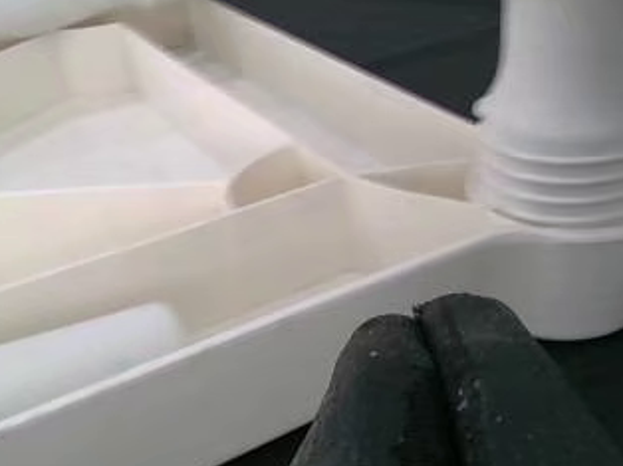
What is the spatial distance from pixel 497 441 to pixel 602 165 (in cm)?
16.5

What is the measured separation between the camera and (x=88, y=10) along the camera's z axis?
413 mm

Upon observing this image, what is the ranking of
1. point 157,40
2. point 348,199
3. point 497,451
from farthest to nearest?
point 157,40, point 348,199, point 497,451

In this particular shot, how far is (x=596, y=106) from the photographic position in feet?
0.683

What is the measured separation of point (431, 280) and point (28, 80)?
0.269 metres

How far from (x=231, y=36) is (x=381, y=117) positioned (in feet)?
0.469

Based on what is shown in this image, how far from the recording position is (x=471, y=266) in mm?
219

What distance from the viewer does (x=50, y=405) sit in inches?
6.89

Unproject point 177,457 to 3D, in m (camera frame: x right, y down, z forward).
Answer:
(-0.033, 0.055, 0.198)

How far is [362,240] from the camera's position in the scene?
257mm

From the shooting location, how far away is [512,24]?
212 mm

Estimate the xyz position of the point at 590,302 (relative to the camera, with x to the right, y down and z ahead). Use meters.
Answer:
(0.083, 0.021, 0.232)

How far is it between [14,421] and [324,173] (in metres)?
0.124

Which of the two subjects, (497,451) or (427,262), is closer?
(497,451)

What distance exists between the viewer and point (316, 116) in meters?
0.375

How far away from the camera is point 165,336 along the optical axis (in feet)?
0.701

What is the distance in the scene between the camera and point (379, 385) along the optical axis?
75 millimetres

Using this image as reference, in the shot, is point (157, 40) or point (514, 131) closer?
point (514, 131)

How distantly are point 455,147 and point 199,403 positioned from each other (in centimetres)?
13.5

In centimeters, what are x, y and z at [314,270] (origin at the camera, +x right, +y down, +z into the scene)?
(0.1, 1.2, 25.3)

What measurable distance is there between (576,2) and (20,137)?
0.279 m

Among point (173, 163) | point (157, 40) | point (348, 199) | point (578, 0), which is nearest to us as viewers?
point (578, 0)

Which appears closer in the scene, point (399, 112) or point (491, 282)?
point (491, 282)
